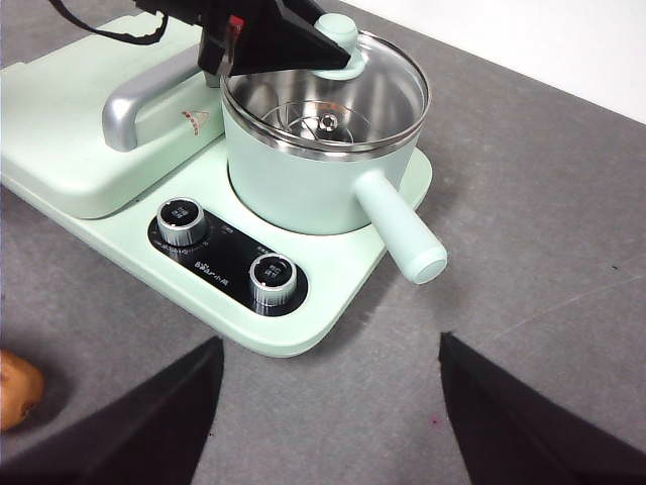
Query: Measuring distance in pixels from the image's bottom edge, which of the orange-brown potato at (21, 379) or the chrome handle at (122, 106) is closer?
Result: the orange-brown potato
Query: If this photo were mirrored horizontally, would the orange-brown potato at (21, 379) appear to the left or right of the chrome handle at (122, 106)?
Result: right
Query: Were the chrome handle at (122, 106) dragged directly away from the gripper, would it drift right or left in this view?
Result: left
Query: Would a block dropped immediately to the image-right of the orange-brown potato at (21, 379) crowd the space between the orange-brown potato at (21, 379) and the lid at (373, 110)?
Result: yes
